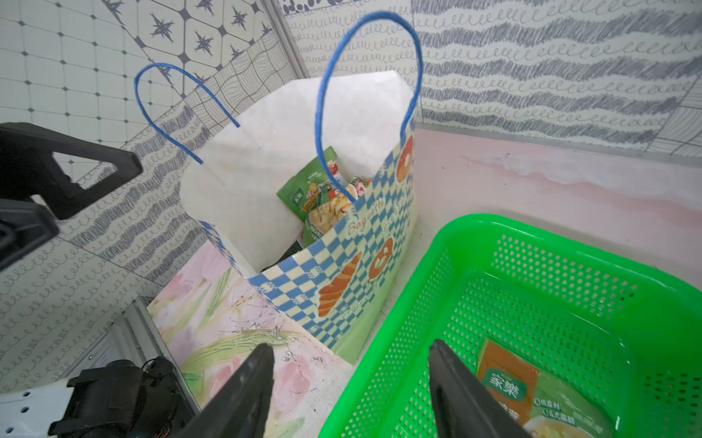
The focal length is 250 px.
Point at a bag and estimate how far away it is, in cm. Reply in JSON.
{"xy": [327, 286], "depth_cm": 21.8}
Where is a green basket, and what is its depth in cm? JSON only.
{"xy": [591, 314], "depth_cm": 30.5}
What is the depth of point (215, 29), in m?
0.583
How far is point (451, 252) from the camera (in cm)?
35.1
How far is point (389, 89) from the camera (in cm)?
29.7
